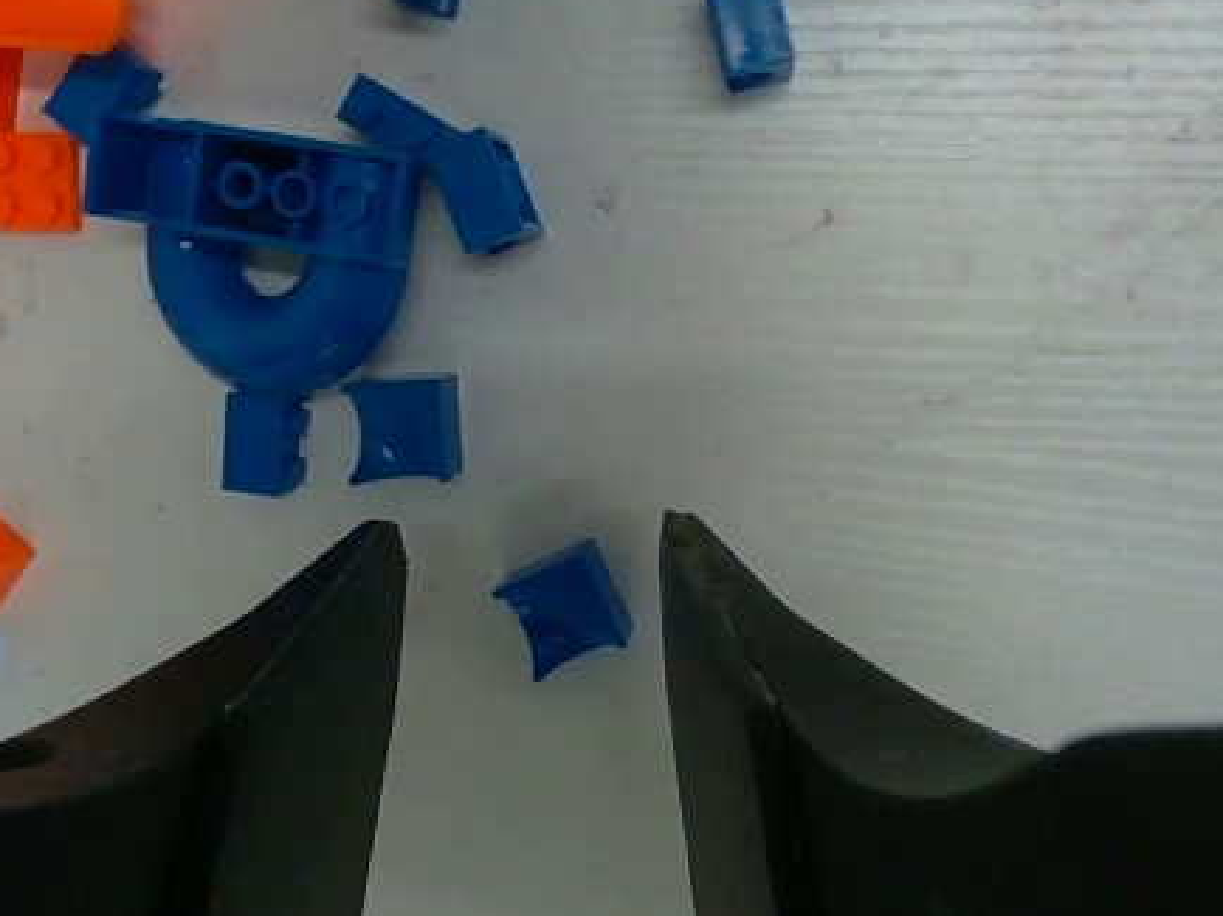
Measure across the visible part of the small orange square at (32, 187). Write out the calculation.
Physical size ≈ 1.6 cm
Endpoints: (32, 133), (32, 232)
Apparent size = 232 − 133 = 99 px
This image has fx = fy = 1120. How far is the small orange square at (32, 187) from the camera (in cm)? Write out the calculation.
Depth = focal length × physical size / apparent size = 1120 × 1.6 / 99 = 18.1 cm
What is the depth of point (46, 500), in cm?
18.9
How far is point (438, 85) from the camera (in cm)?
17.0
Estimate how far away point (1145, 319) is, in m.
0.158
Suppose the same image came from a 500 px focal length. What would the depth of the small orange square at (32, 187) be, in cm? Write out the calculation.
Depth = focal length × physical size / apparent size = 500 × 1.6 / 99 = 8.1 cm
